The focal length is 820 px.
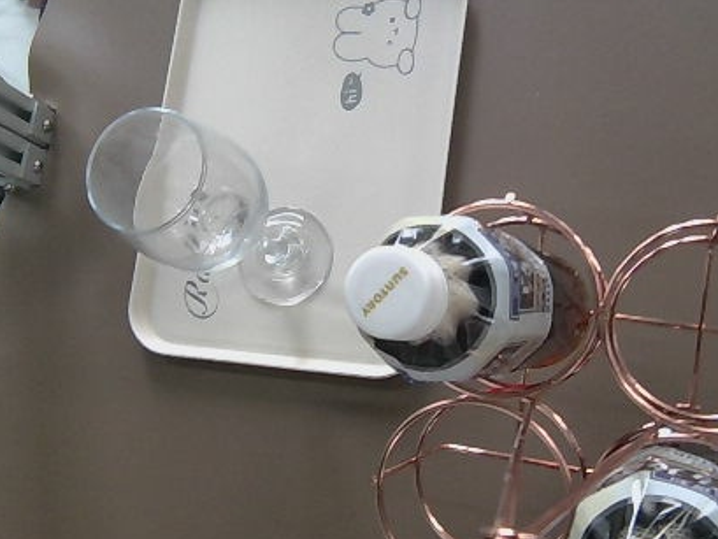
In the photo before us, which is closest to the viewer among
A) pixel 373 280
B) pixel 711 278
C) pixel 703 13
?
pixel 373 280

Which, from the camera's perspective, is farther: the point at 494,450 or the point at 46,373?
the point at 46,373

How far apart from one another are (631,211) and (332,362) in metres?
0.226

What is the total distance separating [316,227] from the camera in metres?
0.587

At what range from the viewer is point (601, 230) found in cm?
53.6

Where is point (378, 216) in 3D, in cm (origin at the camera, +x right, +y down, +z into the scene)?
(1.4, -3.7, 57.8)

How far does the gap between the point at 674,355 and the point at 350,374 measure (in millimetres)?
214

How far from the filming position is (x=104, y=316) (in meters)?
0.621

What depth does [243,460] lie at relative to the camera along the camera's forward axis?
1.876 ft

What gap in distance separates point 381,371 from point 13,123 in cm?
32.7

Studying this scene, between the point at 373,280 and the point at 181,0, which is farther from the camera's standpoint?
the point at 181,0

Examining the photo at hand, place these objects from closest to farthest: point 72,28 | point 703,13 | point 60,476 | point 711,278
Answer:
point 711,278, point 703,13, point 60,476, point 72,28

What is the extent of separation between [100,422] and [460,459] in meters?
0.265

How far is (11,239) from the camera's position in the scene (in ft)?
2.141

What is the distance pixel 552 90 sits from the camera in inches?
22.18

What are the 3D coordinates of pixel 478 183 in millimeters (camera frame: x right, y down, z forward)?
(83, -60, 565)

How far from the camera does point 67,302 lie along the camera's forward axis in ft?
2.069

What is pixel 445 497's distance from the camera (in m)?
0.531

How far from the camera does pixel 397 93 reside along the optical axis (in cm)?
59.1

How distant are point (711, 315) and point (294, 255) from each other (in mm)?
285

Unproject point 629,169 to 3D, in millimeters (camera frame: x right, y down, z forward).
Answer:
(181, -67, 539)

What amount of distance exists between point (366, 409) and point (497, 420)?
0.090 meters

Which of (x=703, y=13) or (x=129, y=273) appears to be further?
(x=129, y=273)
